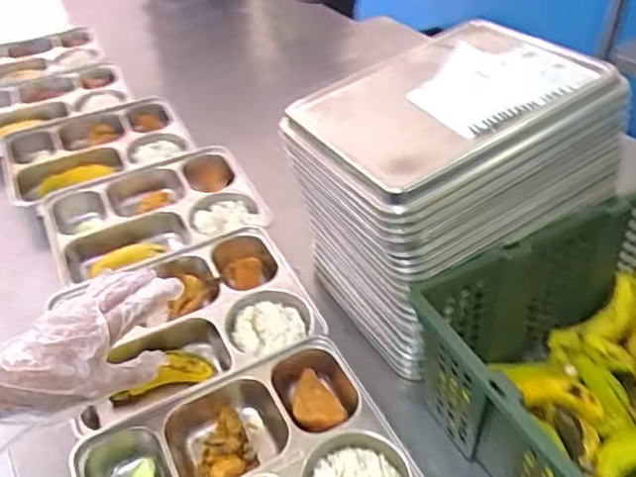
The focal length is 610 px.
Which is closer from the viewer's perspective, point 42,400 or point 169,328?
point 42,400

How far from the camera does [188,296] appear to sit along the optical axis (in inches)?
29.39

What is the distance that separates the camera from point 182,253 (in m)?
0.781

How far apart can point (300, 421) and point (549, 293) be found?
0.970 ft

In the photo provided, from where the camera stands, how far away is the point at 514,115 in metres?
0.562

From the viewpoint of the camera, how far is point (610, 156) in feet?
2.010

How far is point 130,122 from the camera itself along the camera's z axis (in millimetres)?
1057

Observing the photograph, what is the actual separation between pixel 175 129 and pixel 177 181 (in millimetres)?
125

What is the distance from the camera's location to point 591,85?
0.567 m

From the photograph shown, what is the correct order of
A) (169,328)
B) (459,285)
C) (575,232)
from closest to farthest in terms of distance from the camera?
(459,285), (575,232), (169,328)

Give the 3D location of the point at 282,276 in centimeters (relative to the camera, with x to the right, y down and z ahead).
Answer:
(-4.2, 4.6, 73.3)

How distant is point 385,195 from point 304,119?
0.498ft

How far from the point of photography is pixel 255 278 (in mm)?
776

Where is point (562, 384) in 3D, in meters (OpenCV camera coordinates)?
(0.236, 0.141, 0.586)

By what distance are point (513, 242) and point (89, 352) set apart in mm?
400

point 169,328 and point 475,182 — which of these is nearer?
point 475,182

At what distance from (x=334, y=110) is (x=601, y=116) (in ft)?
0.841

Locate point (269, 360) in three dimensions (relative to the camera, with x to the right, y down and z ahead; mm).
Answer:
(-51, 130, 647)

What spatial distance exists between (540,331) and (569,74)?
10.82 inches

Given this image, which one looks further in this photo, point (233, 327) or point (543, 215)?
point (233, 327)

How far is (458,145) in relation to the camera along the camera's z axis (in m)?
0.535

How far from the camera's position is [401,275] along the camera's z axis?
0.568 meters

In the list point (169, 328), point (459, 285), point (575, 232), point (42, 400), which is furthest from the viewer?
point (169, 328)
